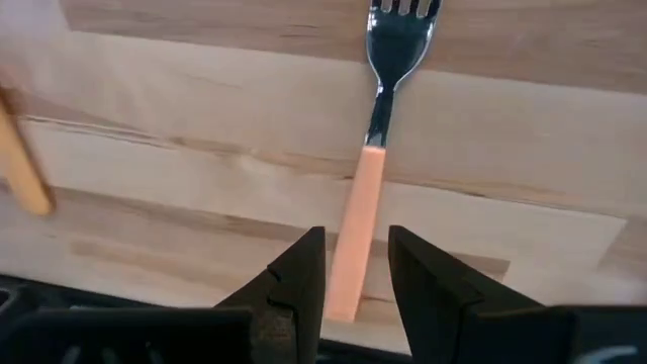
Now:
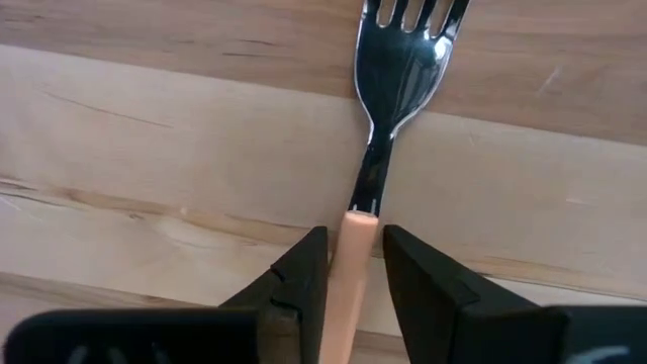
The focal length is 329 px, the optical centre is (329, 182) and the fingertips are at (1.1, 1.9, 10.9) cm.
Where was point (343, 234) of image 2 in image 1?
[363, 161]
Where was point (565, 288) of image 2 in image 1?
[546, 206]
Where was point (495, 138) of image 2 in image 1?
[476, 87]
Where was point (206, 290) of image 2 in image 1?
[275, 209]
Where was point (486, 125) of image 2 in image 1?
[470, 78]
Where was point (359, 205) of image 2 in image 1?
[372, 141]
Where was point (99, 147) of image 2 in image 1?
[196, 105]
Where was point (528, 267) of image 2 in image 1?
[514, 190]
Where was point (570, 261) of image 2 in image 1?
[547, 184]
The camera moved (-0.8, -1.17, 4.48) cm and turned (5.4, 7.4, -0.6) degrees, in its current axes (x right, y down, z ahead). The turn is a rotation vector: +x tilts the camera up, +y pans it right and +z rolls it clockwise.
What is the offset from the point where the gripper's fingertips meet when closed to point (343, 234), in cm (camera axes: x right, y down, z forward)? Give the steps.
Match in image 1: (363, 161)
Lens distortion: small
With the camera's turn undone = (363, 161) rotated by (-5.4, -7.4, 0.6) degrees = (320, 192)
Parallax in y = 192 - 234 = -42 px
Pixels from centre = 192 - 182 = 10 px
Depth = (focal length * move down - pixels from centre * move ahead) / parallax = (329 * (-1.17) - 10 * 4.48) / (-42) = (-384.93 - 44.8) / (-42) = -429.73 / (-42) = 10.2 cm
Right of the camera = (x - centre x) * depth / focal length = (343 - 329) * 10.2 / 329 = 0.4 cm
Down from the camera = (y - centre y) * depth / focal length = (234 - 182) * 10.2 / 329 = 1.6 cm
From the fingertips = (right, down, depth) - fingertips = (0.4, 1.6, 10.2) - (1.1, 1.9, 10.9) = (-0.7, -0.3, -0.7) cm
Between the fingers? yes
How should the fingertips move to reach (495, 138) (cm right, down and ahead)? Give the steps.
Match in image 1: (476, 87)
Lens distortion: small
With the camera's turn undone = (476, 87) rotated by (-5.4, -7.4, 0.6) degrees = (426, 125)
Parallax in x = 426 - 495 = -69 px
Pixels from centre = 426 - 329 = 97 px
Depth = (focal length * move right - pixels from centre * move ahead) / parallax = (329 * (-0.8) - 97 * 4.48) / (-69) = (-263.2 - 434.56) / (-69) = -697.76 / (-69) = 10.1 cm
Right of the camera = (x - centre x) * depth / focal length = (495 - 329) * 10.1 / 329 = 5.1 cm
Down from the camera = (y - centre y) * depth / focal length = (138 - 182) * 10.1 / 329 = -1.4 cm
From the fingertips = (right, down, depth) - fingertips = (5.1, -1.4, 10.1) - (1.1, 1.9, 10.9) = (4.0, -3.3, -0.8) cm
Between the fingers? no
